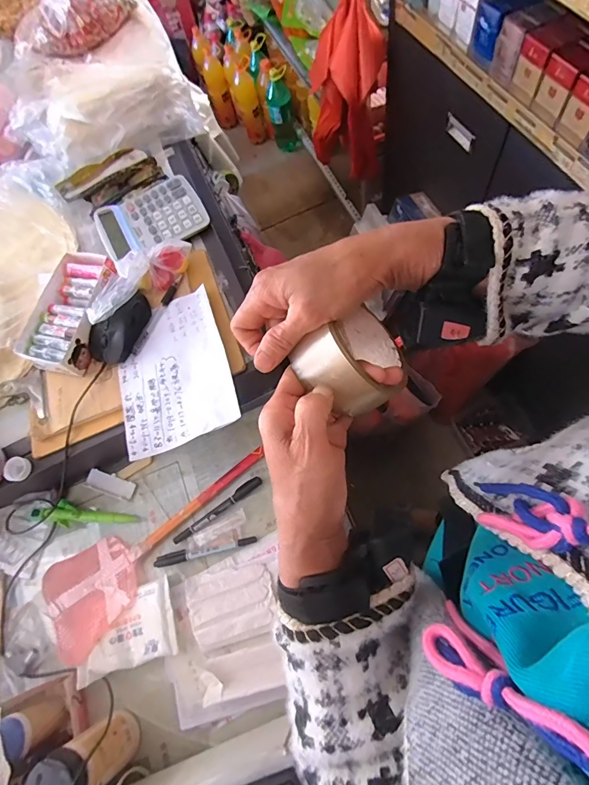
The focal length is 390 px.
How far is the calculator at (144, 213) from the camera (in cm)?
60.9
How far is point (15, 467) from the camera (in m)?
0.516
